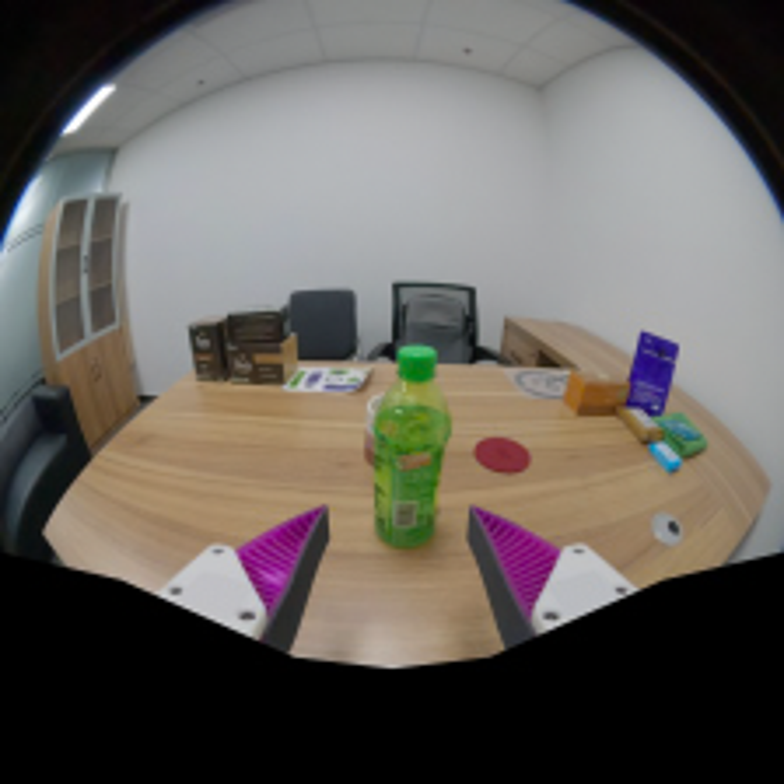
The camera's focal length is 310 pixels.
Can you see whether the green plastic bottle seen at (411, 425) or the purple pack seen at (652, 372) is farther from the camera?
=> the purple pack
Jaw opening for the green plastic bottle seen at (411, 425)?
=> 5.3 centimetres
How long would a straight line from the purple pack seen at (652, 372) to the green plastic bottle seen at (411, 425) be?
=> 65.1 centimetres
